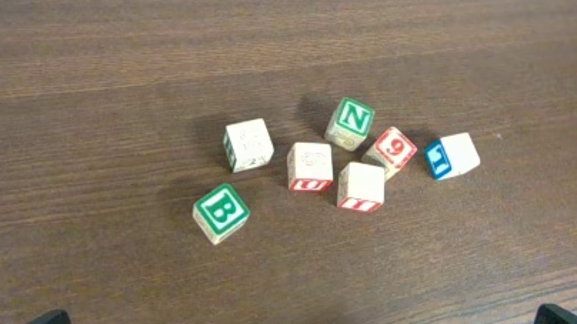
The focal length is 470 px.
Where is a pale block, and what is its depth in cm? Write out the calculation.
Location: (246, 144)
Endpoints: (225, 150), (268, 139)
Apparent size = √((268 − 225)² + (150 − 139)²) = 44 px
Physical size ≈ 3.4 cm
Depth = focal length × physical size ÷ apparent size = 470 × 3.4 ÷ 44 = 36.3 cm
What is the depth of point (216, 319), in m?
0.335
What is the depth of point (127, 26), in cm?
40.4
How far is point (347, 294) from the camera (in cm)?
36.7
